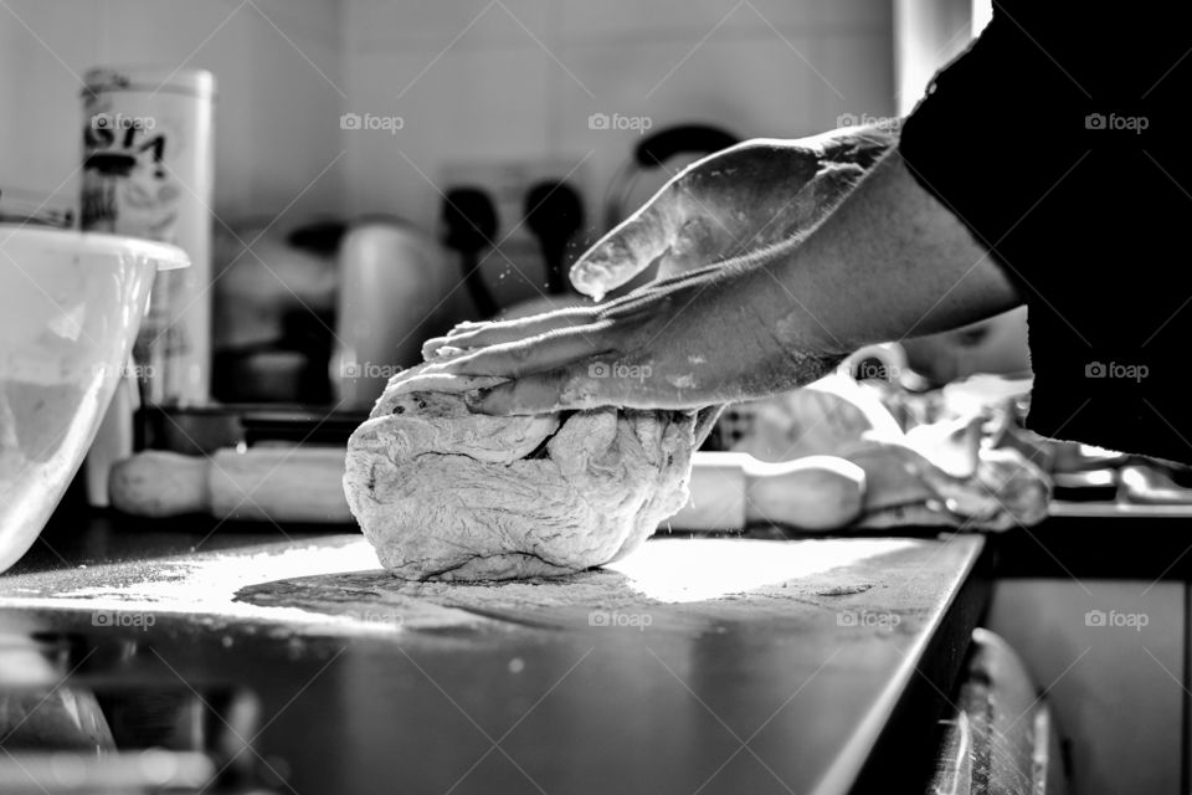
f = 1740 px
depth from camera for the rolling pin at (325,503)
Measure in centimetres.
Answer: 106.1 centimetres.
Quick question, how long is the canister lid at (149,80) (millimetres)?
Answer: I make the canister lid at (149,80) about 90 millimetres.
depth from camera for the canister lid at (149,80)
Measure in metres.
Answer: I'd estimate 1.195 metres.
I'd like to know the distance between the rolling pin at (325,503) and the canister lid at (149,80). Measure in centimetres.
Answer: My estimate is 34.3 centimetres.
